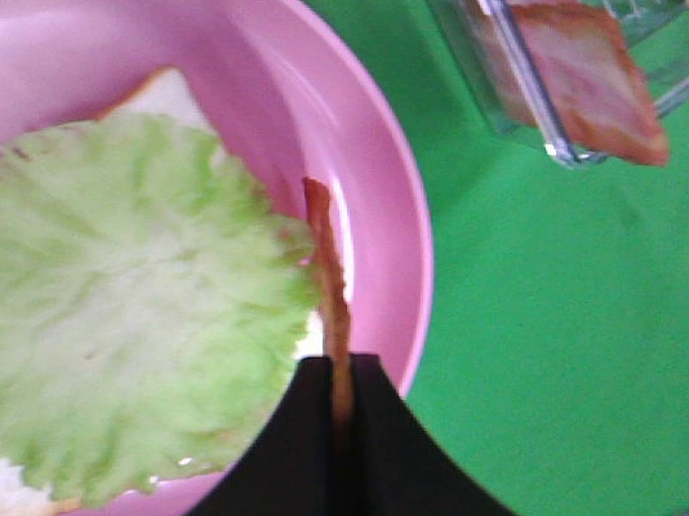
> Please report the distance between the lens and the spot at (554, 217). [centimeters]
Approximately 26.0cm.
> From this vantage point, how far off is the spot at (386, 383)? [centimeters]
About 10.5cm from the camera.
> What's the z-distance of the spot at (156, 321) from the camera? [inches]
Its depth is about 7.6in.
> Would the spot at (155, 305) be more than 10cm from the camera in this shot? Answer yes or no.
yes
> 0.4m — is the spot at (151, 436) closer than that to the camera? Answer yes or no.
yes
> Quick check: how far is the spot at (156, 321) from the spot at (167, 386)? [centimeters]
I'd say 2.1cm.
